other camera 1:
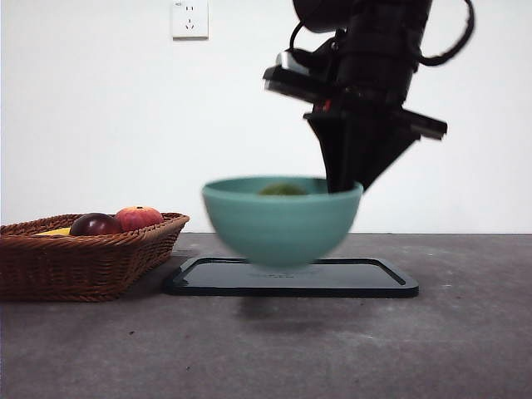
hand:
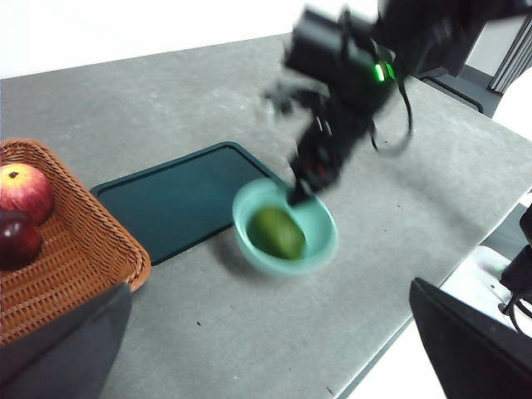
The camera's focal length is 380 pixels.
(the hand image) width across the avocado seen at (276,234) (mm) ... 76
